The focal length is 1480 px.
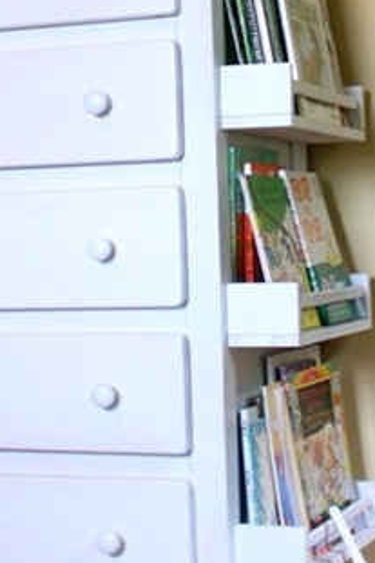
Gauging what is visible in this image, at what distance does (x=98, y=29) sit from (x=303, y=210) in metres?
0.40

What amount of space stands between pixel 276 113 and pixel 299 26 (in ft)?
0.68

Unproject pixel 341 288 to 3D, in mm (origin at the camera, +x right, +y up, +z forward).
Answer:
(220, -10, 2140)

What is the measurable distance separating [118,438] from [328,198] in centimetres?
59

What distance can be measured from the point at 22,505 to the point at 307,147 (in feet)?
2.37

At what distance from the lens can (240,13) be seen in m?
1.95

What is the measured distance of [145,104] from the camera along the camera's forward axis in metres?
1.90

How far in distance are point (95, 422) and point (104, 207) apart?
0.28 metres

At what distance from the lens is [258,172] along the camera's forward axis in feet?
6.51

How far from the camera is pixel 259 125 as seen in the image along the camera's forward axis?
190 centimetres

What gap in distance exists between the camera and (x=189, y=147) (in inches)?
74.8

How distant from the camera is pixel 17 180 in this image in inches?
78.3

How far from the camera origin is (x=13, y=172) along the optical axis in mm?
1992

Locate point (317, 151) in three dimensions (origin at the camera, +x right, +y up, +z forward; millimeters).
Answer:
(204, 204, 2323)

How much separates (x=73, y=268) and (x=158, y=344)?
153 mm

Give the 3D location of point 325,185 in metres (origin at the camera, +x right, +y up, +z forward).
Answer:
(0.21, 0.15, 2.32)

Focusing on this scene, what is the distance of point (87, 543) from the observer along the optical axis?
196 cm

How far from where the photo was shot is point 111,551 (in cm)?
194
